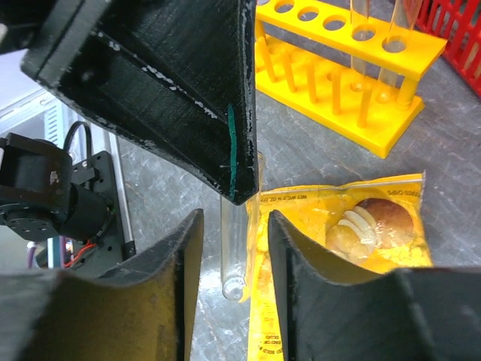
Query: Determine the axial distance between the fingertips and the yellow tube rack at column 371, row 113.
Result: Approx. 18 centimeters.
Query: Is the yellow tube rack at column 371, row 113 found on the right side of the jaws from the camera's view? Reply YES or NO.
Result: YES
